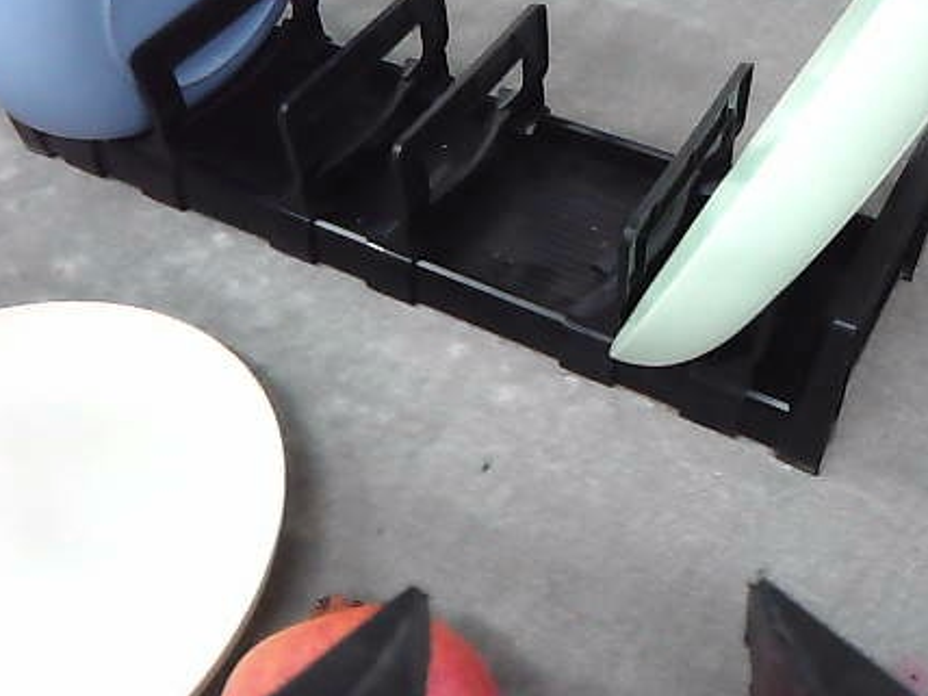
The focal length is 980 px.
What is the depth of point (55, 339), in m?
0.378
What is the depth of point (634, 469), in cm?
35.3
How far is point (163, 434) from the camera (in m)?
0.367
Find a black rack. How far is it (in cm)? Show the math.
Position in the image: (504, 213)
Edge pixels: (422, 301), (543, 7)
Size in pixels = sqrt((543 - 422)^2 + (301 - 7)^2) = 318 px
Physical size ≈ 13.0 cm
Distance from the camera = focal length * physical size / size in pixels = 980 * 13.0 / 318 = 40.1 cm
